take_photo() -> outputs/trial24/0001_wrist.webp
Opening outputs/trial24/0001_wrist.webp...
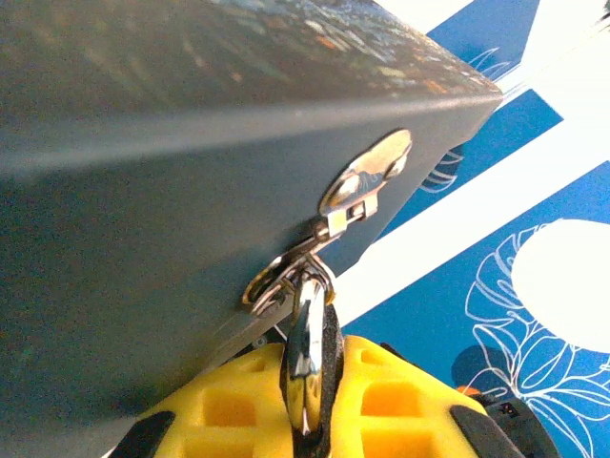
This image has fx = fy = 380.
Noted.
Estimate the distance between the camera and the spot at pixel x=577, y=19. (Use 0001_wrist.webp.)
746 millimetres
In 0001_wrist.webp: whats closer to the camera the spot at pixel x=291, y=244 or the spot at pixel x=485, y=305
the spot at pixel x=291, y=244
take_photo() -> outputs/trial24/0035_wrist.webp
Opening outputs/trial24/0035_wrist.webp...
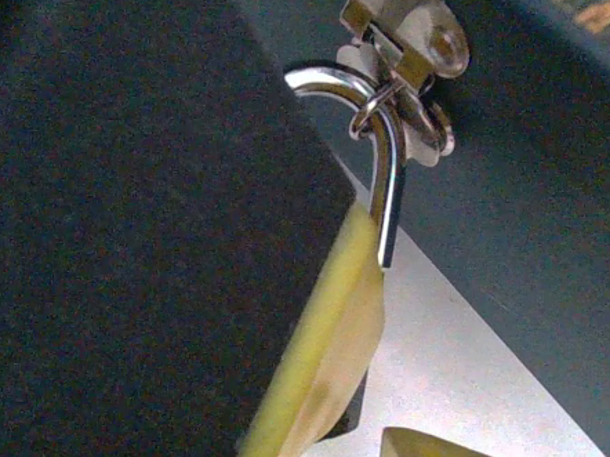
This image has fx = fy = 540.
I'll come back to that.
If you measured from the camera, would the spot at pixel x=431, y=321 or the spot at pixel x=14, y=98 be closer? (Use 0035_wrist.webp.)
the spot at pixel x=14, y=98
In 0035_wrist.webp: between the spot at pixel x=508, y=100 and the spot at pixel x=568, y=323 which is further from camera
the spot at pixel x=568, y=323
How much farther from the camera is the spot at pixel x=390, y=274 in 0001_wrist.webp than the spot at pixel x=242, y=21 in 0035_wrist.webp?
719 millimetres
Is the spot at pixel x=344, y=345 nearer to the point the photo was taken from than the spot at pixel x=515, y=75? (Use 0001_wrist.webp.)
yes
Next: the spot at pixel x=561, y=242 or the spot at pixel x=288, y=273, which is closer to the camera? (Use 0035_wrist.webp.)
the spot at pixel x=288, y=273
